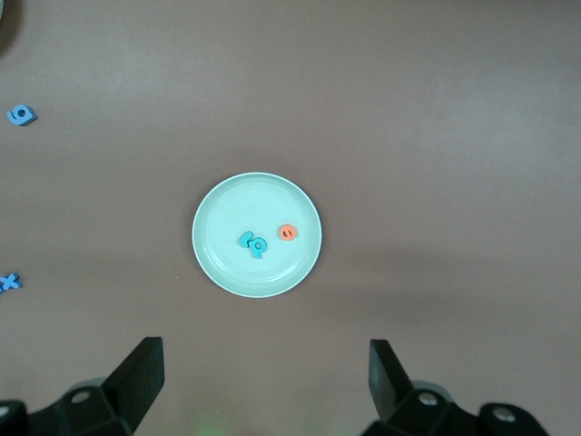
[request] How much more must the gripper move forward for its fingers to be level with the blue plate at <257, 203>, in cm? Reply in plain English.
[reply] The blue plate at <257, 203> lies ahead of the gripper tips, along the gripper axis, by 39.2 cm.
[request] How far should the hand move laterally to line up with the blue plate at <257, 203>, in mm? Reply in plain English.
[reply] Lining my fingers up with the blue plate at <257, 203> takes a sideways move of 41 mm to the left.
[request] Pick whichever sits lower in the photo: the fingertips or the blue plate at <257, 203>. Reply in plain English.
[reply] The fingertips are lower in the photo.
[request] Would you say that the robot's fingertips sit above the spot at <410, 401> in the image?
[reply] Yes.
